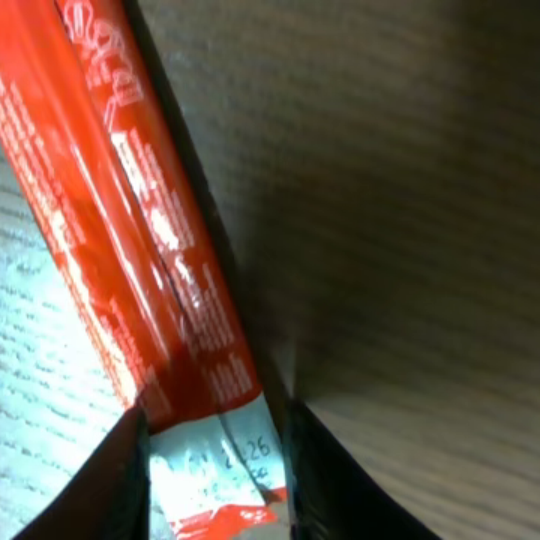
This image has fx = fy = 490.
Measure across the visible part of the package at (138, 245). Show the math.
True span ≈ 2.8 cm
Edges: (64, 278), (201, 218)
Span in the image = √((201 − 64)² + (278 − 218)²) = 150 px
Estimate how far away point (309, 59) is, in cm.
8.7
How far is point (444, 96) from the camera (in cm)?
8.6
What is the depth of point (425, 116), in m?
0.09
